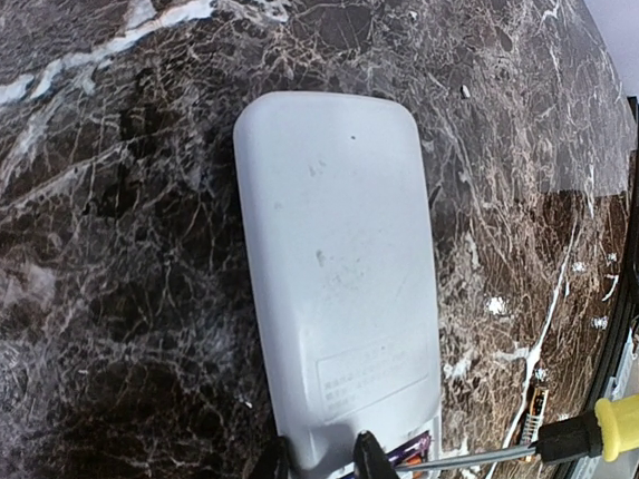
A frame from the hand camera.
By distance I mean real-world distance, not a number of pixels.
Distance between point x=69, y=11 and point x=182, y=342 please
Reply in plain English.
93 mm or so.

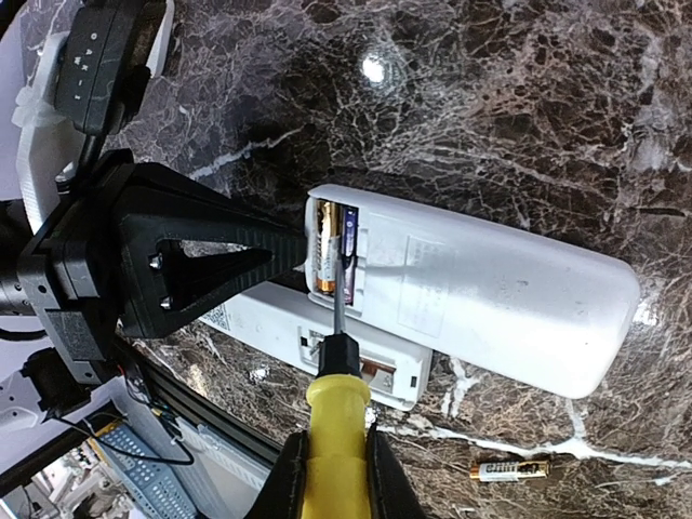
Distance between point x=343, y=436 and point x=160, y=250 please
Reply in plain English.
95 mm or so.

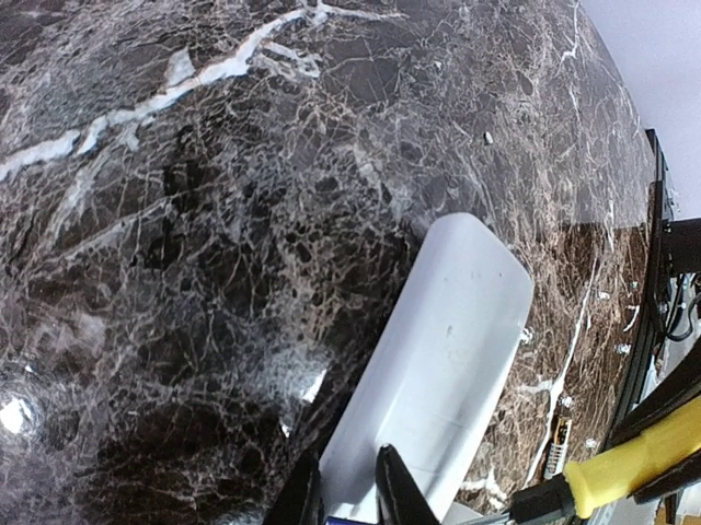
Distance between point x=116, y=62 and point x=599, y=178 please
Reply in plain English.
300 mm or so.

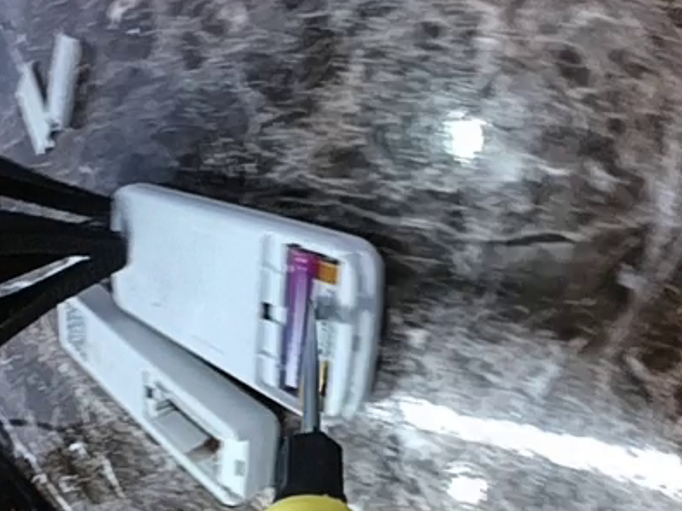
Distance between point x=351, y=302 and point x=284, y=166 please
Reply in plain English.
56 mm or so.

